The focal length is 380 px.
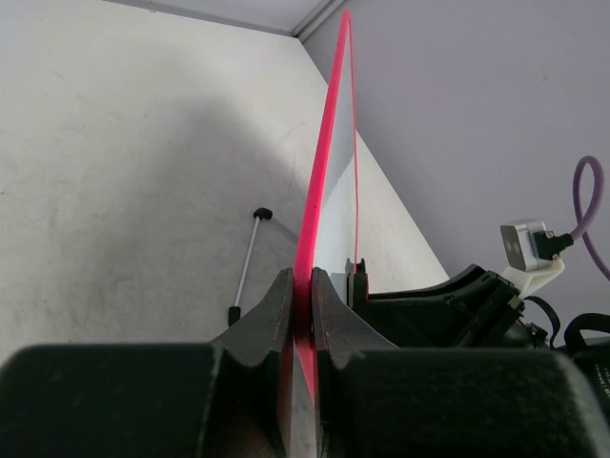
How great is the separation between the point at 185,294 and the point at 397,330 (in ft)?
0.595

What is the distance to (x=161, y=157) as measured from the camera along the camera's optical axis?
0.356 m

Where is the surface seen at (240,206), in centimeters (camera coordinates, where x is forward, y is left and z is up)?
(41.0, 7.3, 3.1)

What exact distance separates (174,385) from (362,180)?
0.689 m

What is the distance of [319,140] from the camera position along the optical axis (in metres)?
0.195

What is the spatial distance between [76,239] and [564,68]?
79.8cm

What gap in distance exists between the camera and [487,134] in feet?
2.450

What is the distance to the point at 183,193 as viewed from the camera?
0.357m

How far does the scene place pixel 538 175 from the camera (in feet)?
2.408

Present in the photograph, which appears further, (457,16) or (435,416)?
(457,16)

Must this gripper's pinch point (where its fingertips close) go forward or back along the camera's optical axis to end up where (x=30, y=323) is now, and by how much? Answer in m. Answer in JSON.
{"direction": "forward", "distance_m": 0.072}

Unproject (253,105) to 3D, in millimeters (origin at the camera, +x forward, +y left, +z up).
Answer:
(525, 76, 182)

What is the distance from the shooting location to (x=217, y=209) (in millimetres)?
381

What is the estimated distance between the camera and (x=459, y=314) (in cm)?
30.1

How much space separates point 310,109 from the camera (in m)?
0.662

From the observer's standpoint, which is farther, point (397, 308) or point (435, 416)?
point (397, 308)

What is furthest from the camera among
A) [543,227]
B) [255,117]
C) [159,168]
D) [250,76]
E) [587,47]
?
[587,47]

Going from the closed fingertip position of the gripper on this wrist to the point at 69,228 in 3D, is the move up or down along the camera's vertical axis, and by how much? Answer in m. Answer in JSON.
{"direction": "up", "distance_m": 0.022}

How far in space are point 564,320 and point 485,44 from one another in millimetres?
599

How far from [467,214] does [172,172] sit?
2.184ft

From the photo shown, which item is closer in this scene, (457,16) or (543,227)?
(543,227)

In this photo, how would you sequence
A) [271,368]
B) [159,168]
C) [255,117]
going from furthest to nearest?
[255,117]
[159,168]
[271,368]

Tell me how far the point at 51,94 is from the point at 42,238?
13.0cm

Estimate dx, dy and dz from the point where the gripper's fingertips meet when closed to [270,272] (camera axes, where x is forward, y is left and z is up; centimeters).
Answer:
(24.8, 3.8, -2.3)

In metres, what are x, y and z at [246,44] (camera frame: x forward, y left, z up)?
(0.597, 0.098, 0.306)

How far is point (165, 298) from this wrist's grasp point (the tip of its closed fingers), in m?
0.185

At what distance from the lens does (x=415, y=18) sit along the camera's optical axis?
0.728m
